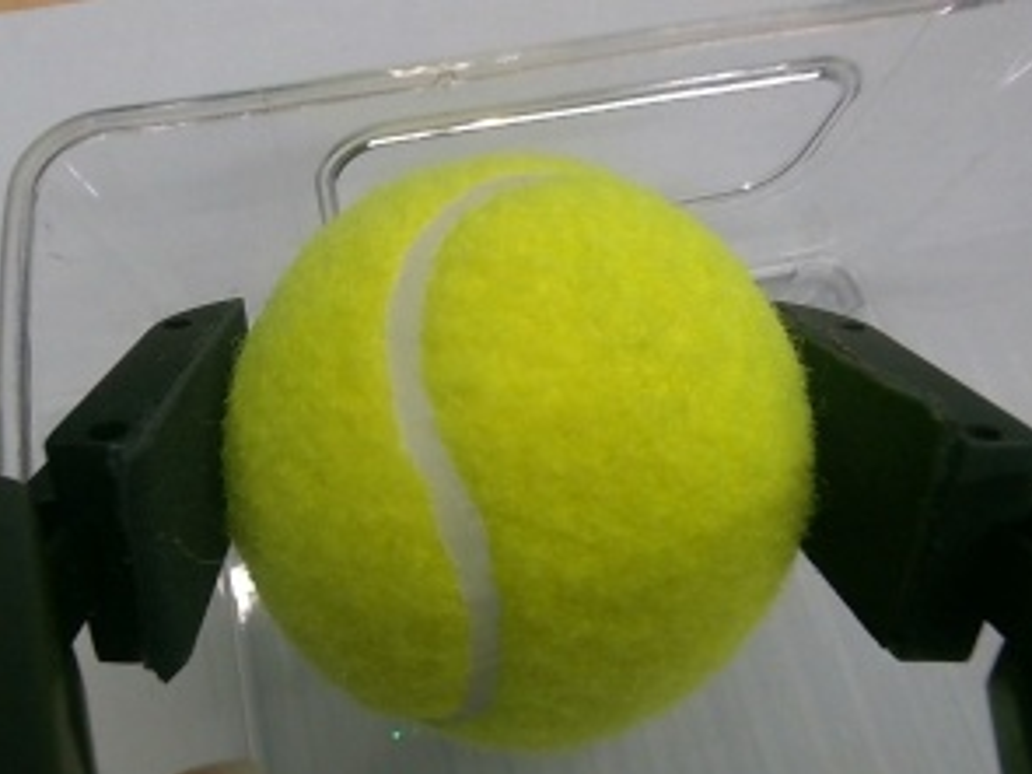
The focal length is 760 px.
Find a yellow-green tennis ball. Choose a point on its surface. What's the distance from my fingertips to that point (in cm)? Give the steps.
Where the fingertips would meet: at (488, 387), depth ≈ 10.8 cm
Yellow-green tennis ball: at (519, 457), depth ≈ 7.1 cm
Forward = object depth - fingertip depth = 7.1 - 10.8 = -3.7 cm
Right of the fingertips ≈ 0.1 cm
Down from the fingertips ≈ 0.8 cm
Total distance = sqrt(forward^2 + right^2 + down^2) = sqrt((-3.7)^2 + 0.1^2 + 0.8^2) = 3.8 cm
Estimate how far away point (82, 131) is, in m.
0.093
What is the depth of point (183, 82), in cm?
19.8
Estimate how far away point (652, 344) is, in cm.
7.5
